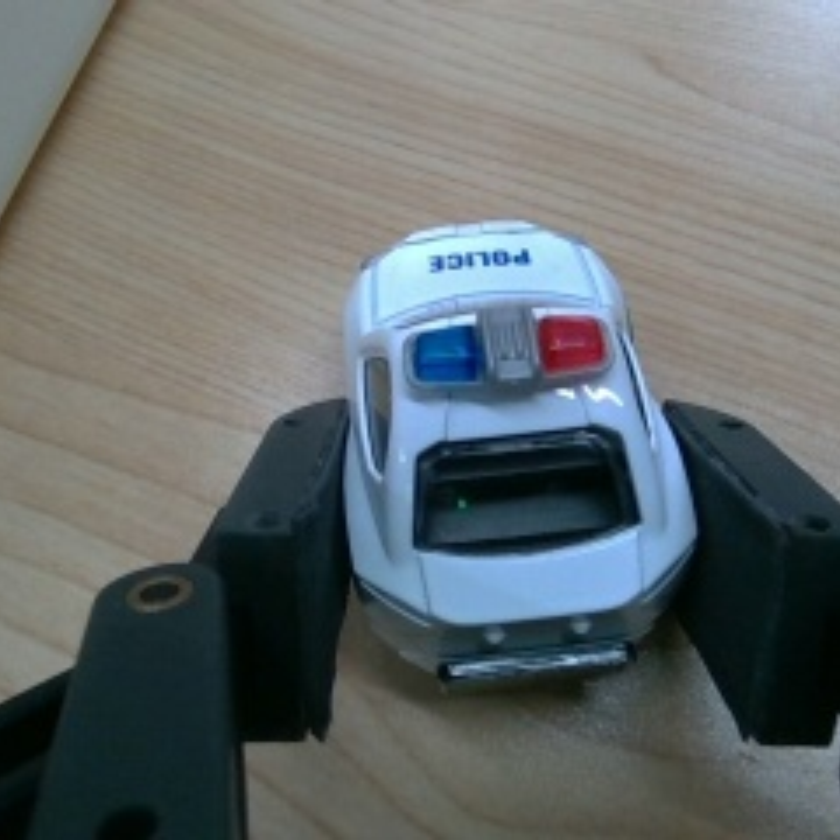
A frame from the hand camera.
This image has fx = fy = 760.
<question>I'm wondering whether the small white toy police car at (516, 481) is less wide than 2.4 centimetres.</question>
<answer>nope</answer>
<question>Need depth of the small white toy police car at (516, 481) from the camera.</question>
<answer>7.7 centimetres</answer>
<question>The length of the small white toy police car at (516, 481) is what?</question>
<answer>5.4 centimetres</answer>
